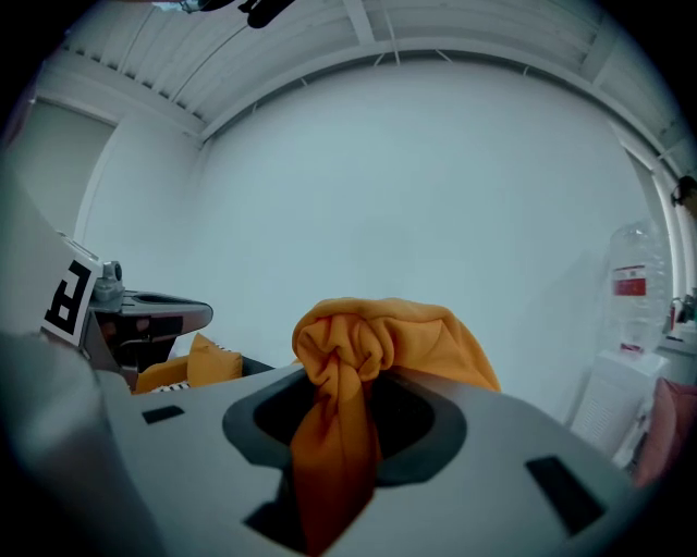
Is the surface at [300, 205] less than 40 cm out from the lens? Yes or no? No
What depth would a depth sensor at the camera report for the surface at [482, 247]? Around 44.5 cm
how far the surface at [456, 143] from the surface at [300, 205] Around 70.1 cm
